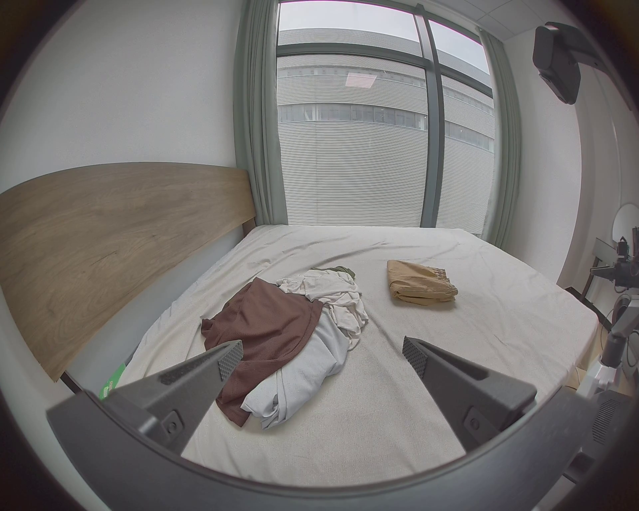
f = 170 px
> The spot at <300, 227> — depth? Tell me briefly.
That's 135.5 centimetres.
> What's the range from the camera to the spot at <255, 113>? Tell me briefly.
Roughly 101.2 centimetres.
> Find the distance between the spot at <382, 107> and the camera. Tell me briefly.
It's roughly 114.4 centimetres from the lens.
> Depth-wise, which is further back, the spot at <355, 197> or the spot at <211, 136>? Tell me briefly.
Farther: the spot at <355, 197>
